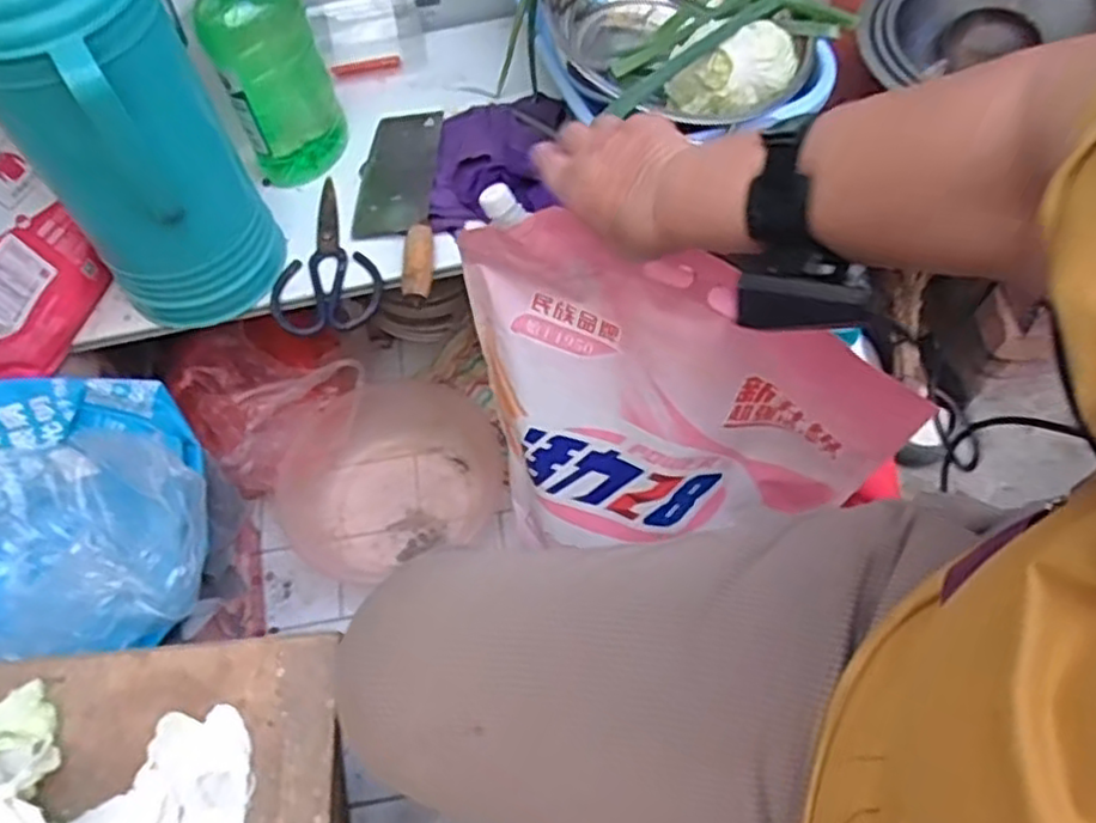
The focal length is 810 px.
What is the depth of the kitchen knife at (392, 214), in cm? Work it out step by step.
Opposite edges: (417, 113), (406, 297)
Physical span across the line of sight ≈ 18.4 cm
Apparent span = √((417 - 406)² + (297 - 113)²) = 184 px
Distance = focal length · physical span / apparent span = 810 · 18.4 / 184 = 81.0 cm
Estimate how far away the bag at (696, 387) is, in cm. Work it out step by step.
Opposite edges: (498, 405), (935, 405)
Physical span across the line of sight ≈ 36.8 cm
Apparent span = 935 - 498 = 437 px
Distance = focal length · physical span / apparent span = 810 · 36.8 / 437 = 68.2 cm
